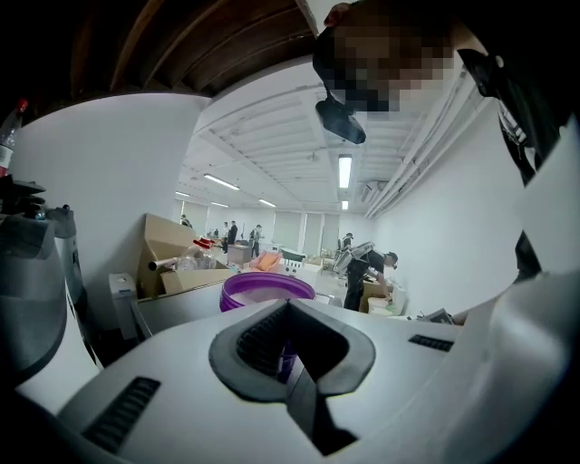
<question>camera distance: the bucket seen at (266, 289) less than the surface at (344, 149)? Write 1 for yes and 0 for no.</question>
<answer>1</answer>
<question>Any idea how far the surface at (399, 175) is from the bucket seen at (266, 289) in feet? Round it.</question>
<answer>8</answer>
<question>what is distance of the surface at (276, 219) to the camera
[feet] Round it.</question>
<answer>17</answer>
<question>Is distance camera to the surface at (257, 123) smaller than 4 feet? Write 1 for yes and 0 for no.</question>
<answer>0</answer>
<question>So how far away from us is the surface at (214, 153) in this picture in feet? Round it.</question>
<answer>8</answer>
<question>Please give distance of the surface at (344, 149) from the surface at (214, 153). [feet] Round it.</question>
<answer>8</answer>
<question>What's the camera depth reading for the surface at (399, 175) in feet? Round it.</question>
<answer>6</answer>
<question>The surface at (257, 123) from the surface at (366, 123), distance in feet? Round it.</question>
<answer>5</answer>
